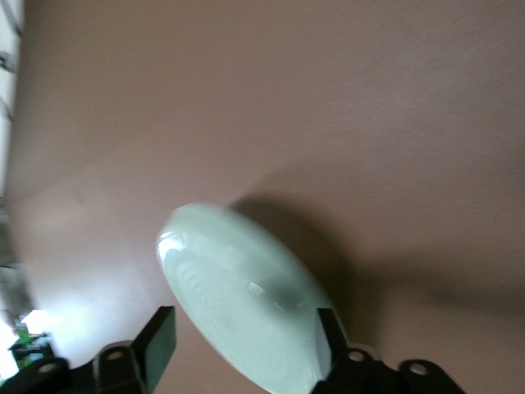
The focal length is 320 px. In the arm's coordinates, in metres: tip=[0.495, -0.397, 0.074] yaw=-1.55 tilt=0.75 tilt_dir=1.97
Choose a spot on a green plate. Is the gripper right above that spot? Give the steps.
Green plate: pixel (239, 287)
Where the gripper would land: (294, 282)
Offset right in the picture ≈ -0.035 m
Offset up in the picture ≈ -0.011 m
Picture right, in the arm's axes = (cos(yaw), sin(yaw)) = (cos(-1.55), sin(-1.55)) = (0.021, -1.000)
Picture up, in the arm's axes = (-sin(yaw), cos(yaw)) = (1.000, 0.021)
Move = offset right × picture right + offset up × picture up = -0.035 × (0.021, -1.000) + (-0.011) × (1.000, 0.021) = (-0.012, 0.035) m
Goal = tip + move = (0.495, -0.397) + (-0.012, 0.035) = (0.483, -0.362) m
Distance to move = √((-0.012)² + 0.035²) = 0.037 m
Lined up (within 0.02 m)? 0.037 ≥ 0.02, so no
